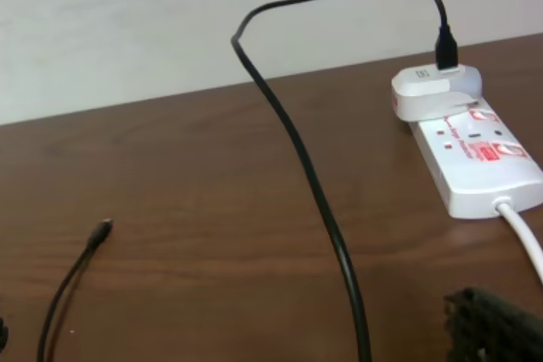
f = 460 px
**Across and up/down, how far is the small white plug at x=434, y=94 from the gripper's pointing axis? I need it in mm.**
The sideways and vertical offset from the gripper's axis to the small white plug at x=434, y=94 is 183 millimeters right and 29 millimeters down.

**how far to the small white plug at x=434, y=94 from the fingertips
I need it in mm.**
Around 353 millimeters to the small white plug at x=434, y=94.

